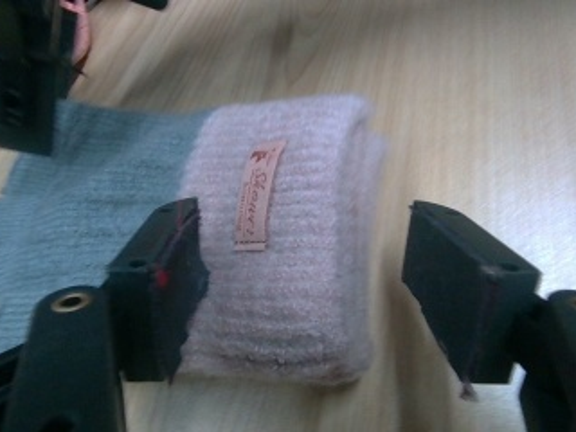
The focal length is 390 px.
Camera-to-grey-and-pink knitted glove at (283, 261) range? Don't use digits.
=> ten centimetres
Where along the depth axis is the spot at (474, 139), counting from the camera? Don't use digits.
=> thirteen centimetres
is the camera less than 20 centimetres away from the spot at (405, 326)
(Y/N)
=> Y
